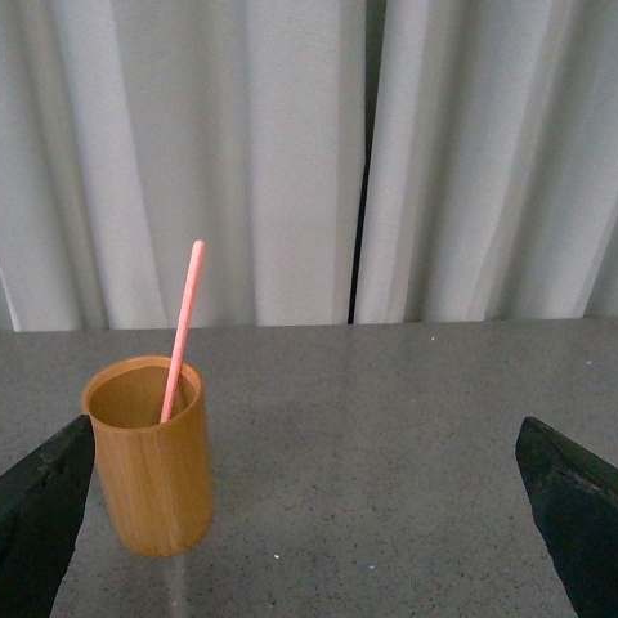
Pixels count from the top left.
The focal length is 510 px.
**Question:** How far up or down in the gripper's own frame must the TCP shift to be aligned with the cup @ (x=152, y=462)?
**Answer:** down by 17.2 cm

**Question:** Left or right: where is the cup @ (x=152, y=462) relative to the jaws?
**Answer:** left

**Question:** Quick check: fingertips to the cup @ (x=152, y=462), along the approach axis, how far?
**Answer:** 15.6 cm

